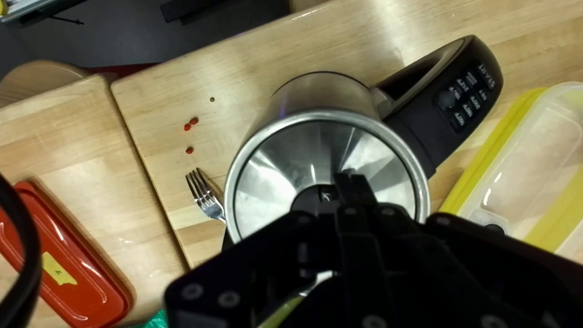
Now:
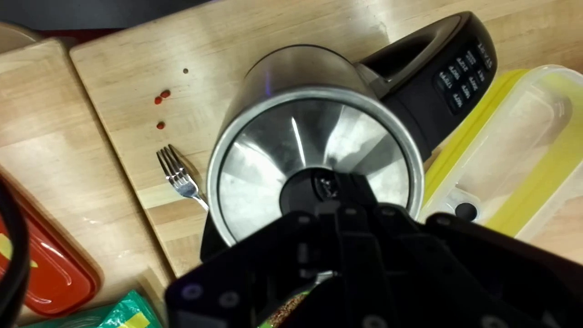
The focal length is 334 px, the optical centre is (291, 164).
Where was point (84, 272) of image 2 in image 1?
[118, 290]
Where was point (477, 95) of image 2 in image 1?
[481, 113]
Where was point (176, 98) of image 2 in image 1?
[204, 125]
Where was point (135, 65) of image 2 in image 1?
[168, 96]
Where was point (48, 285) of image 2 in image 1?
[86, 303]
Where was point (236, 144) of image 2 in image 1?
[250, 162]
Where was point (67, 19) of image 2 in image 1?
[111, 57]
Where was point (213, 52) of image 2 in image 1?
[237, 81]
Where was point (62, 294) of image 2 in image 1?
[98, 311]
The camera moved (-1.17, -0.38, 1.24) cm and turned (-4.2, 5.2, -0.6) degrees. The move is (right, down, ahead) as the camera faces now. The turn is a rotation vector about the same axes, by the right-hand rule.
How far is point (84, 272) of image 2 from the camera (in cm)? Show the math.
In image 1: (118, 290)
Lens distortion: small
With the camera's turn undone = (118, 290) rotated by (4.2, -5.2, 0.6) degrees = (81, 267)
Shift in y = 267 − 272 = -5 px, too small to triangulate
Depth by eye ≈ 44.7 cm
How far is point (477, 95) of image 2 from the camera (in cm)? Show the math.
In image 1: (481, 113)
Lens distortion: small
With the camera's turn undone = (481, 113) rotated by (4.2, -5.2, 0.6) degrees = (446, 92)
Shift in x = 446 − 477 = -31 px
Pixels from centre = 446 − 291 = 155 px
Depth = (focal length × move right − pixels from centre × move ahead) ÷ shift = (334 × (-1.17) − 155 × 1.24) ÷ (-31) = (-390.78 − 192.2) ÷ (-31) = -582.98 ÷ (-31) = 18.8 cm
